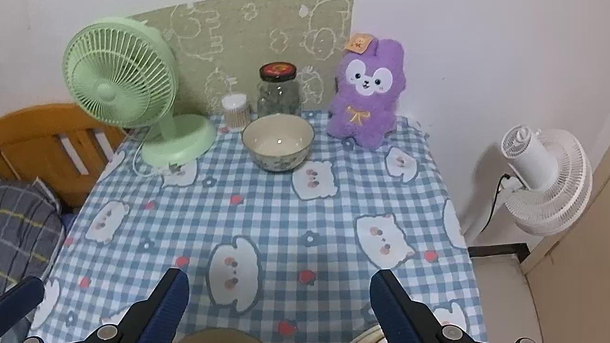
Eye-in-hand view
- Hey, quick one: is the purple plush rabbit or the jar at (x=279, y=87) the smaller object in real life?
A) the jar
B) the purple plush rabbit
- A) the jar
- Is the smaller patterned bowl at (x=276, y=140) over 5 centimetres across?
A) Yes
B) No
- A) Yes
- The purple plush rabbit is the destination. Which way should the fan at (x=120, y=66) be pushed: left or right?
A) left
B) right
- B) right
